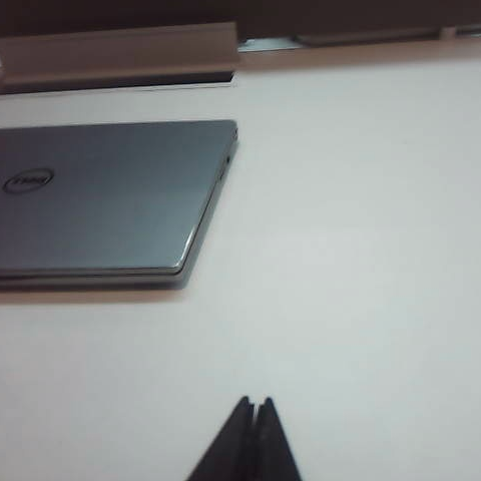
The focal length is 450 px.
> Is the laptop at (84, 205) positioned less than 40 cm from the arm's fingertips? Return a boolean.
true
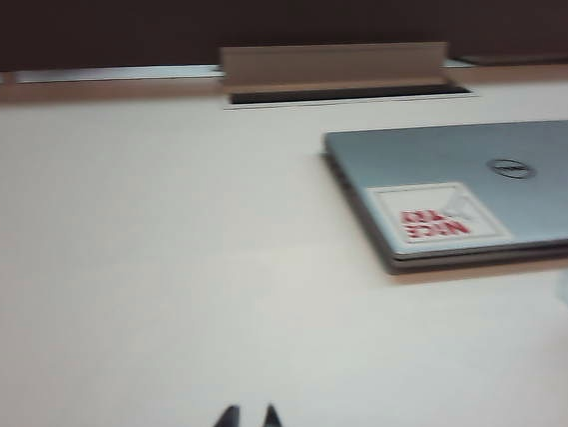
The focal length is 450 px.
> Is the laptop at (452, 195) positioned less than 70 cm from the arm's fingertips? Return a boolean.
true
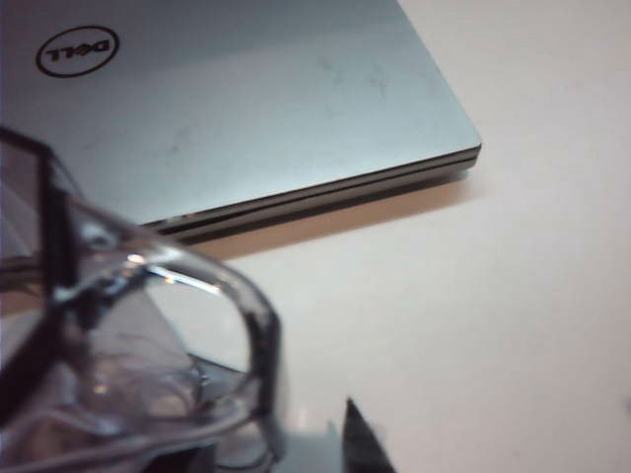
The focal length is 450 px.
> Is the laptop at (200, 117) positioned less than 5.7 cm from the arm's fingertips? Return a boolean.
false
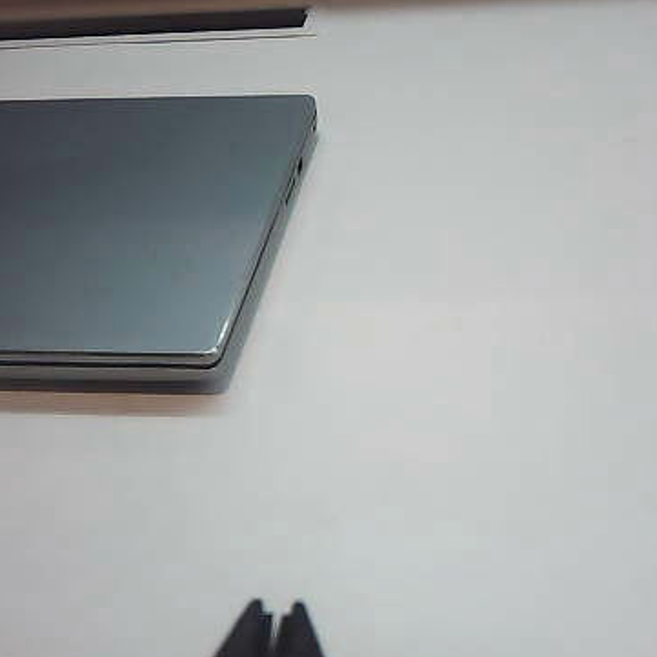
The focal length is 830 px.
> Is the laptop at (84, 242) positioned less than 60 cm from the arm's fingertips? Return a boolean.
true
